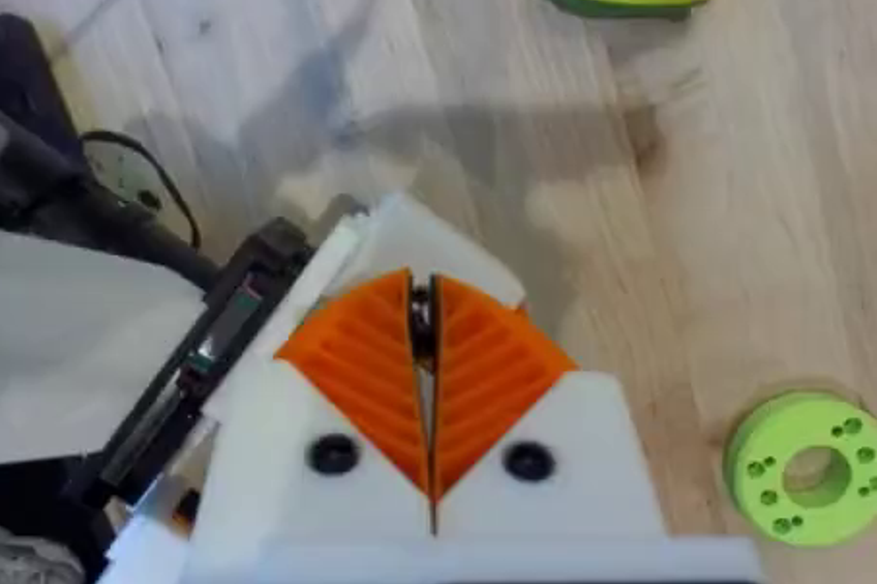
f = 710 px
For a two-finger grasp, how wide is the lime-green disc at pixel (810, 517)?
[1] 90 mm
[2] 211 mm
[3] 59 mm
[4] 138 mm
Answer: [1]
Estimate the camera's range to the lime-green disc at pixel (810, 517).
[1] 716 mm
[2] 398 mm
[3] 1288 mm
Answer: [2]
